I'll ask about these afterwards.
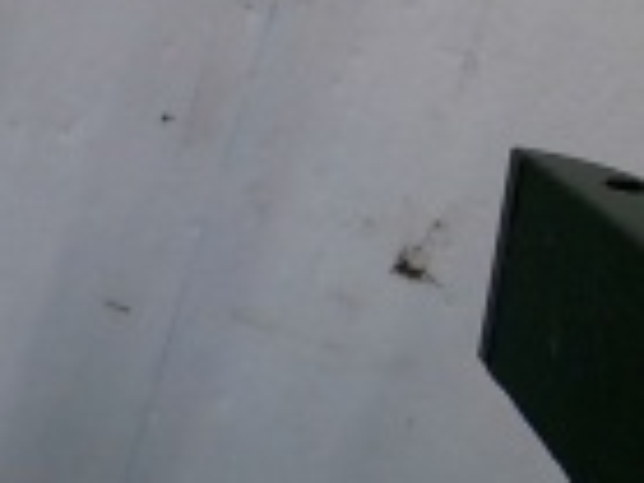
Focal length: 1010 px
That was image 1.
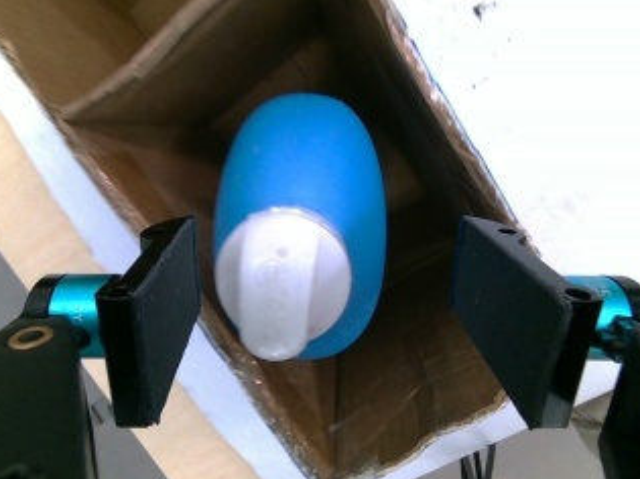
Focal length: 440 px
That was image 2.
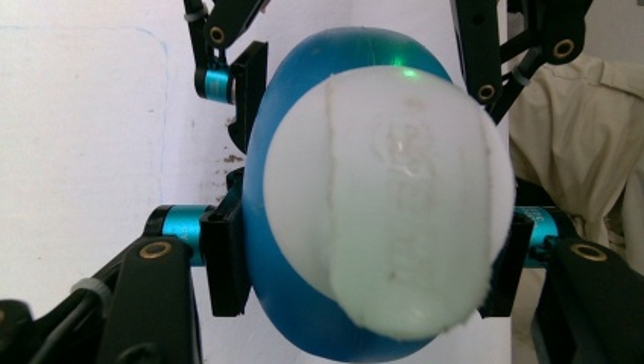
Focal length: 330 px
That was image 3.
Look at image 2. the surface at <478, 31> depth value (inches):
10
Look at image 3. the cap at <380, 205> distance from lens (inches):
2
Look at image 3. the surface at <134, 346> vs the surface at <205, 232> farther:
surface at <205, 232>
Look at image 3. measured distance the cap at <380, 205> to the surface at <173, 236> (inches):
2
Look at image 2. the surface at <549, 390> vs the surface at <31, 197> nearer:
surface at <549, 390>
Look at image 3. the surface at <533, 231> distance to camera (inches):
3
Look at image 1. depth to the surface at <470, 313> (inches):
8
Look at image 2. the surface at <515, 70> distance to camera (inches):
11
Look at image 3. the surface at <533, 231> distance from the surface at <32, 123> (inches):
15
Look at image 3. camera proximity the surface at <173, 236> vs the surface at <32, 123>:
surface at <173, 236>
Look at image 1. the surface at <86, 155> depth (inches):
8
